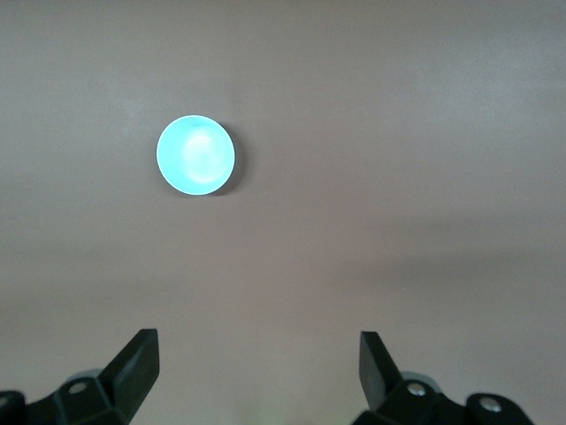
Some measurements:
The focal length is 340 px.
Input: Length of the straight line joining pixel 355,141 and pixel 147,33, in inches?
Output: about 14.4 in
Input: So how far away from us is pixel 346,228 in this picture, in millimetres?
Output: about 576 mm
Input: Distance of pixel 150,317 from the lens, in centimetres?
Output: about 61.5 cm
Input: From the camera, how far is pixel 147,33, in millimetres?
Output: about 527 mm
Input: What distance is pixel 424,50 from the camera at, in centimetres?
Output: about 52.2 cm
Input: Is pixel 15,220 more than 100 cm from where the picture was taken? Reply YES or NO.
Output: NO
